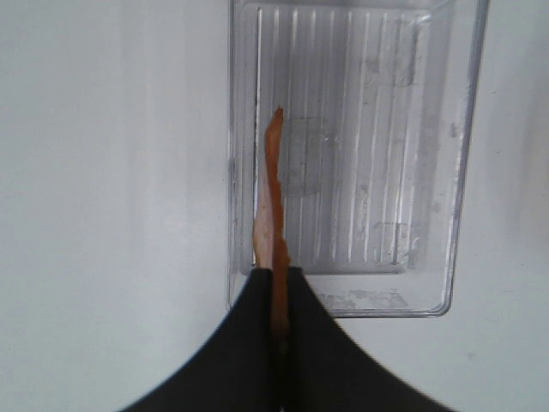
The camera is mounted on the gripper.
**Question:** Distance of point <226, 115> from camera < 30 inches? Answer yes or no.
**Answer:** Yes.

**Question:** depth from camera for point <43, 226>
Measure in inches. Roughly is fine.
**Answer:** 11 inches.

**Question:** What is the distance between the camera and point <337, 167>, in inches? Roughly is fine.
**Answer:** 11 inches.

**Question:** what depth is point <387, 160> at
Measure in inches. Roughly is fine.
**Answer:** 11 inches.

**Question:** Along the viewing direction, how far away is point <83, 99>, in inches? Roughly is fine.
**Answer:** 10 inches.

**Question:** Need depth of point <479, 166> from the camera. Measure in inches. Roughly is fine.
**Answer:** 11 inches.

